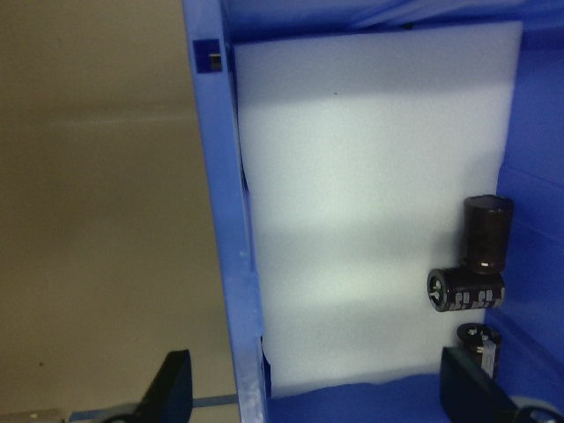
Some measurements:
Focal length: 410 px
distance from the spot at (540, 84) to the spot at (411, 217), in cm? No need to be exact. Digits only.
11
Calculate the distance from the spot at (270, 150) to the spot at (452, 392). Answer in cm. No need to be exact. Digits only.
17
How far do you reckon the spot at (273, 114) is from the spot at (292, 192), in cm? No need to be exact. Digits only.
5
